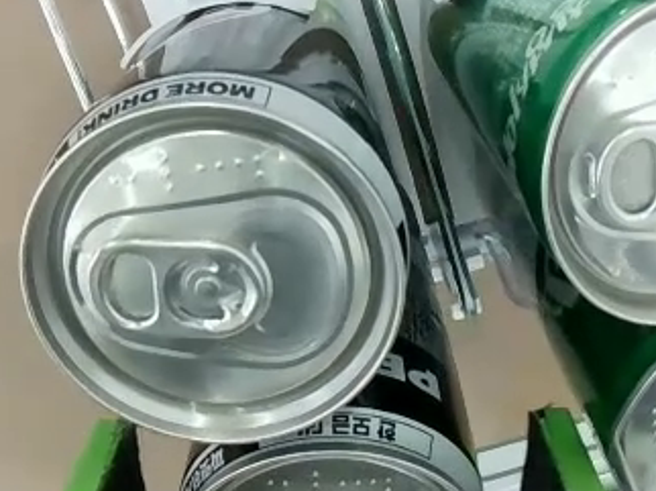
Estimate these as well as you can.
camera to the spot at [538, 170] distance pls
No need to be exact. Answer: About 4 in.
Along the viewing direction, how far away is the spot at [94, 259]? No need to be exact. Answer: About 4 in.
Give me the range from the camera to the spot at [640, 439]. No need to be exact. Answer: About 5 in.
